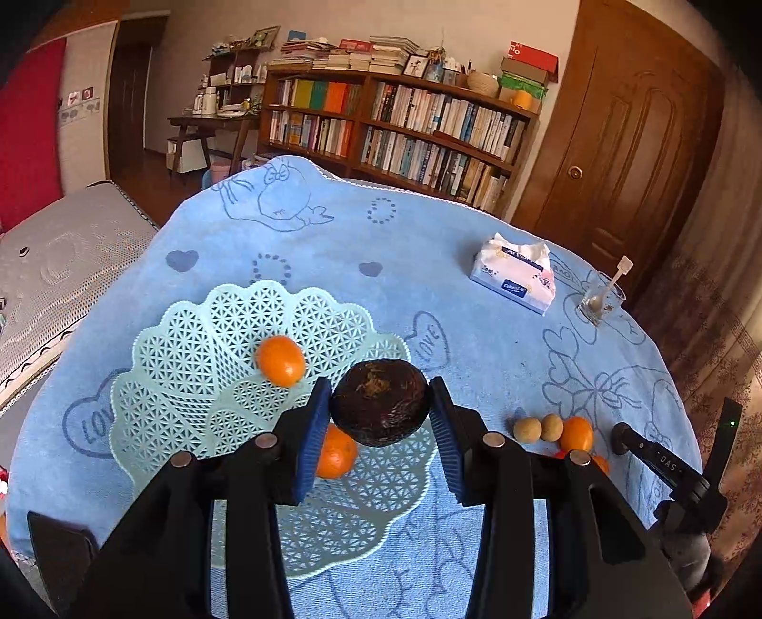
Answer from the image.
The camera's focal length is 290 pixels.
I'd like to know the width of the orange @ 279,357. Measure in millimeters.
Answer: 41mm
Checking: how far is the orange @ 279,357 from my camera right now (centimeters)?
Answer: 21cm
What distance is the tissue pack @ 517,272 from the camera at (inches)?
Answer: 15in
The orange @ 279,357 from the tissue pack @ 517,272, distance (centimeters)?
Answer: 33cm
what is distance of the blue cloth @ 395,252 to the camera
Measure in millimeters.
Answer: 409mm
